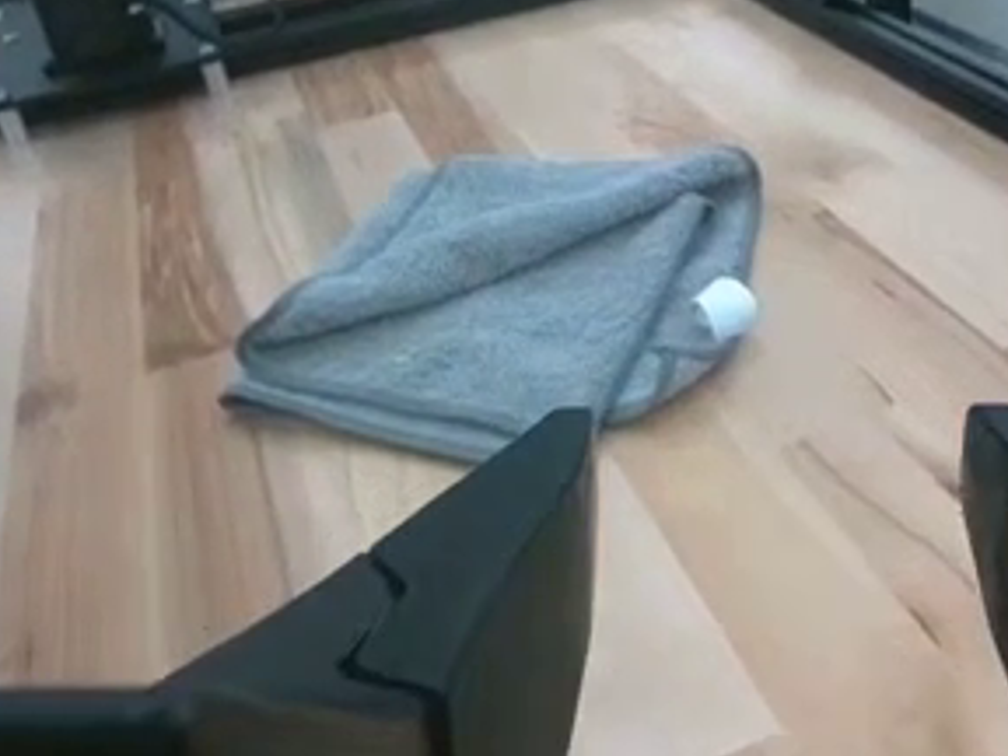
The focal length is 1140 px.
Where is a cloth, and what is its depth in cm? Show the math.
Position in the image: (495, 313)
Edge pixels: (257, 318), (687, 300)
Size in pixels = sqrt((687 - 257)^2 + (318 - 300)^2) = 430 px
Real size ≈ 14.8 cm
Distance from the camera = focal length * real size / size in pixels = 1140 * 14.8 / 430 = 39.2 cm
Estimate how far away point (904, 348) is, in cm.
38.0
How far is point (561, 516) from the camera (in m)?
0.085
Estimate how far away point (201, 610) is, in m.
0.308
